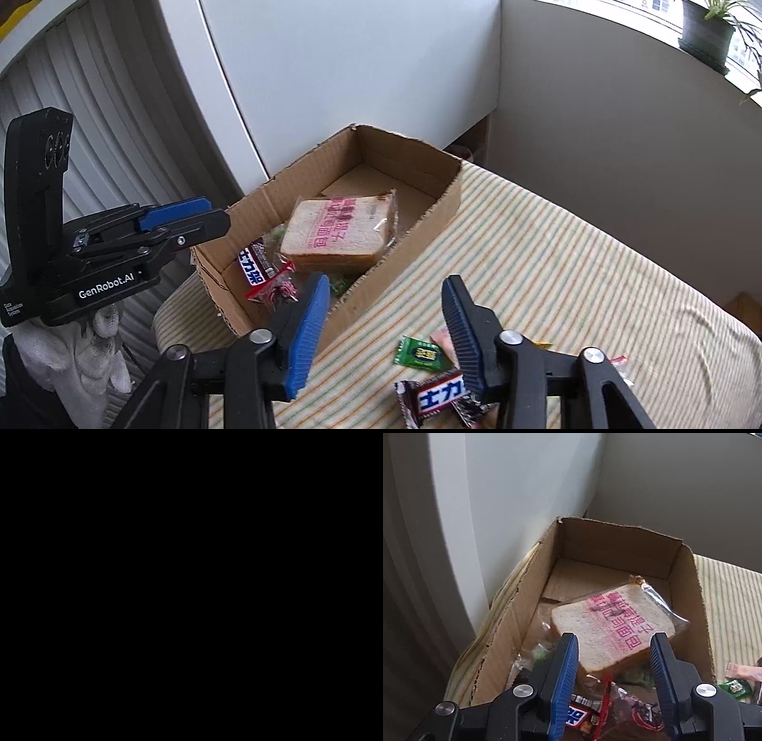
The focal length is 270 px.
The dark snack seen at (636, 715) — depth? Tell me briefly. Roughly 17.0 centimetres from the viewpoint.
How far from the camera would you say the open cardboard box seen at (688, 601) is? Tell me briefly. Its depth is about 26.0 centimetres.
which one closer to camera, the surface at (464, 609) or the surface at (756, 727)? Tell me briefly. The closer one is the surface at (756, 727).
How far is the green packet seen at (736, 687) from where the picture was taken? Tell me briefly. The depth is 22.5 centimetres.
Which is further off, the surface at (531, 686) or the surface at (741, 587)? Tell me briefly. The surface at (741, 587), it's more distant.
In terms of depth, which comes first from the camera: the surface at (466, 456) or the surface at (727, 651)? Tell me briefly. Closer: the surface at (466, 456)
